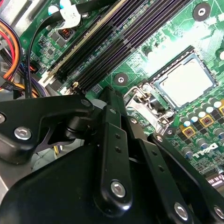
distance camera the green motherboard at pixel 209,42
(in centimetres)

14.8 centimeters

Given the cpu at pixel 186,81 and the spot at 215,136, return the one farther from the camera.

the spot at 215,136

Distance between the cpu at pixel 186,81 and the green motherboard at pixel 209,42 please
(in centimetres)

3.4 centimeters

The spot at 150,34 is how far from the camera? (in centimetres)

14.1 centimeters

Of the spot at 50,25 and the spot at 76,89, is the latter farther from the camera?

yes

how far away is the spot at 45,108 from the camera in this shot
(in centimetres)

9.0 centimeters

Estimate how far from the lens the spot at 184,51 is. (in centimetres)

15.1 centimeters

